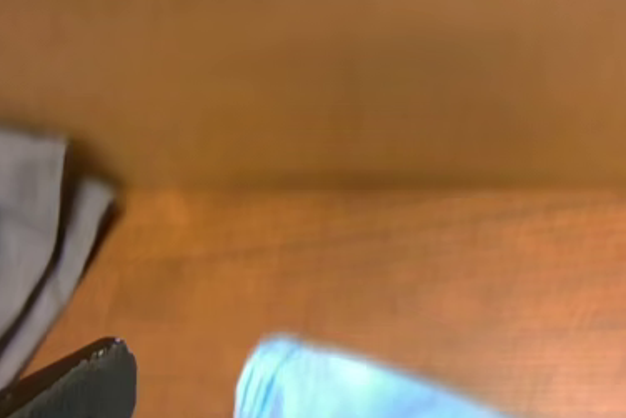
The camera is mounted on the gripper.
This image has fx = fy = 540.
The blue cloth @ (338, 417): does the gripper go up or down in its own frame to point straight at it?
Down.
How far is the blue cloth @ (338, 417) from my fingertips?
6 in.
